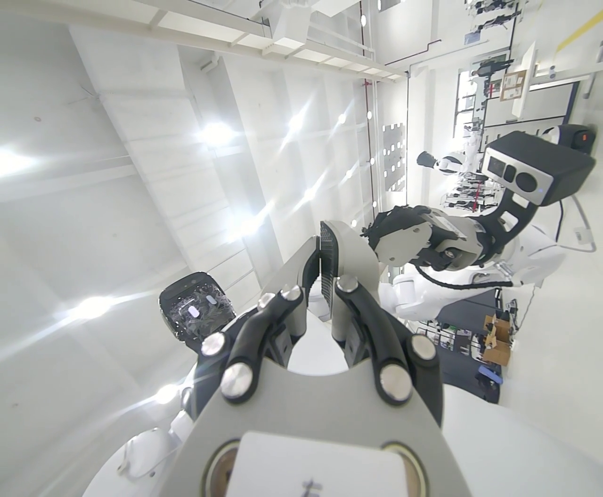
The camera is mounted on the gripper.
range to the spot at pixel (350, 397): 0.05m.
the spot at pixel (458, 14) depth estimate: 4.55m.
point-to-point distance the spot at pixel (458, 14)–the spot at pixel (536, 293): 5.83m.
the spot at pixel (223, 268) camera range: 5.02m.
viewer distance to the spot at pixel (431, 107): 5.82m.
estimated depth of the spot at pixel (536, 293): 2.72m.
